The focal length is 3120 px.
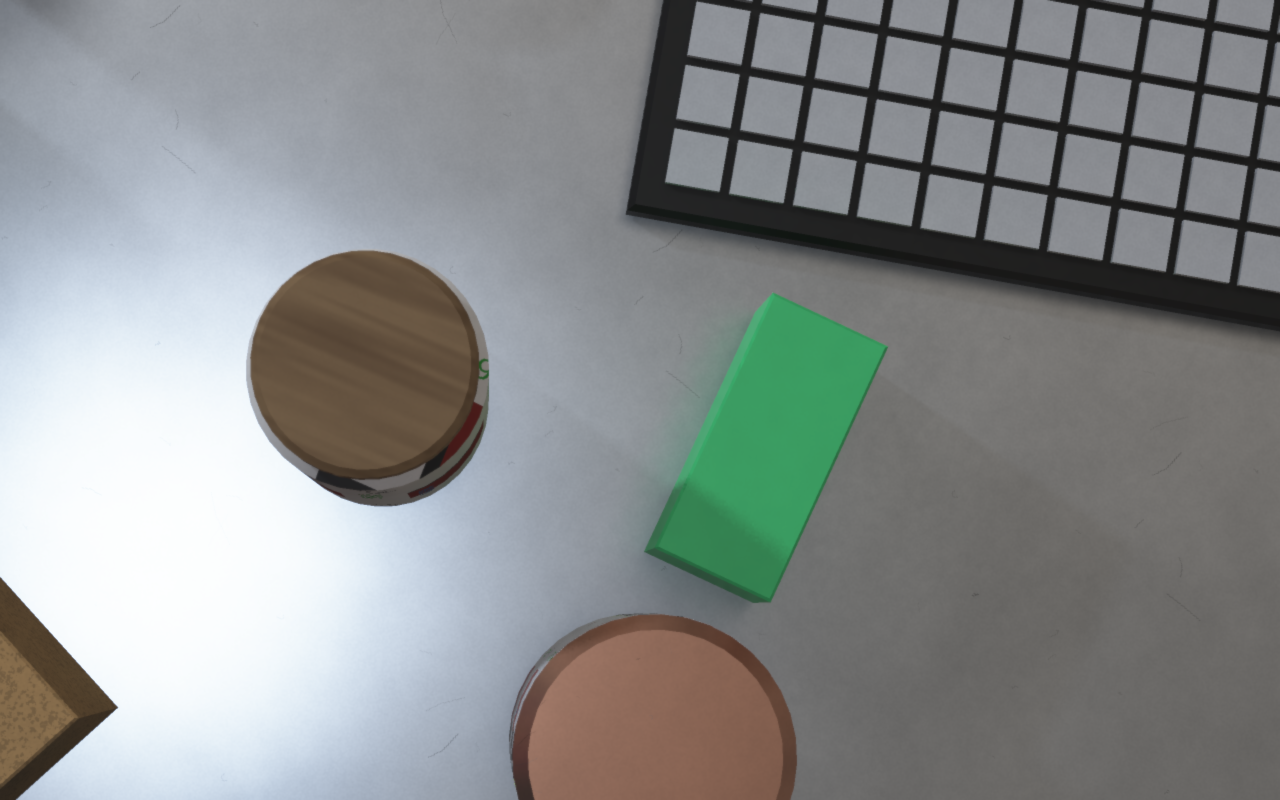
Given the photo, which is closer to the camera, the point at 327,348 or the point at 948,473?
the point at 327,348

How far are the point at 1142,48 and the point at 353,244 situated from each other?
240 mm

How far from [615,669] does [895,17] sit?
22.7 centimetres

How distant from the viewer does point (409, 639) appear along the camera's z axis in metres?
0.913

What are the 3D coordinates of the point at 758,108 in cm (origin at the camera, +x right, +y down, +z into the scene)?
(3.5, -8.5, 91.1)

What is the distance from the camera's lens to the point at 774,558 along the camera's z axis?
2.823 ft

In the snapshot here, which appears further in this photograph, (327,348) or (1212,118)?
(1212,118)

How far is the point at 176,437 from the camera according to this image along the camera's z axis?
2.996ft

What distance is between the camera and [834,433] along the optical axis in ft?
2.833

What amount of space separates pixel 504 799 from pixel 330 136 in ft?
0.661

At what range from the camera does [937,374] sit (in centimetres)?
92.6

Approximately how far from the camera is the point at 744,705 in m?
0.806

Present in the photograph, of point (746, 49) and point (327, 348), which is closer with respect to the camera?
point (327, 348)

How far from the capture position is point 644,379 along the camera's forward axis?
0.921 m

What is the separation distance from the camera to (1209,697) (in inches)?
36.34

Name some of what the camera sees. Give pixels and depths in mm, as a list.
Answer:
- jar (370, 376): 769 mm

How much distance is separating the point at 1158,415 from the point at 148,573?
30.2 centimetres

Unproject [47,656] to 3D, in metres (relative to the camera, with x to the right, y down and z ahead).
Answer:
(-0.163, 0.071, 0.860)
